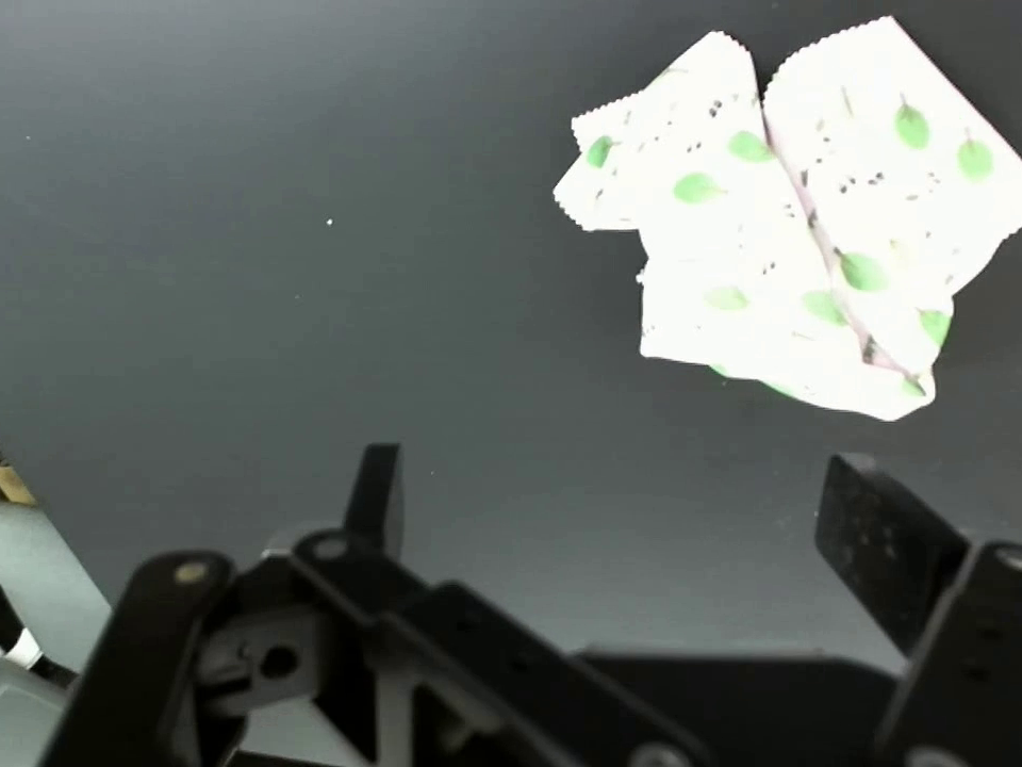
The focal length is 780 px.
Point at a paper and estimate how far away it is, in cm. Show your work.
Pixel: (822, 204)
Opposite edges: (697, 43), (925, 404)
Apparent span = √((925 − 697)² + (404 − 43)²) = 427 px
Actual span ≈ 15.6 cm
Distance from the camera = focal length × actual span ÷ apparent span = 780 × 15.6 ÷ 427 = 28.5 cm
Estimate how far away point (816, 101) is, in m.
0.292
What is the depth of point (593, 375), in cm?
39.7
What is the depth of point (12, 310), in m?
0.511
